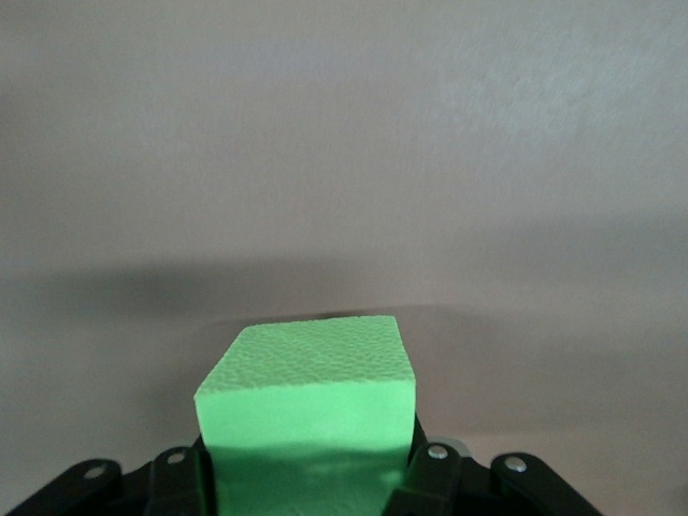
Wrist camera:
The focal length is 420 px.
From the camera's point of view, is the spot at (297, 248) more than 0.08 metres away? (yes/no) yes
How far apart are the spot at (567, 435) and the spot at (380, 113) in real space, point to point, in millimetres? about 189 millimetres
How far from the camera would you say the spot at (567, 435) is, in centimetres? about 21.5 centimetres
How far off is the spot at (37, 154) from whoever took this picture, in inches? about 8.1 inches
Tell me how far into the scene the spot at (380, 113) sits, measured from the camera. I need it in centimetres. about 19.3 centimetres
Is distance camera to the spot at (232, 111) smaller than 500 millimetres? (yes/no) yes
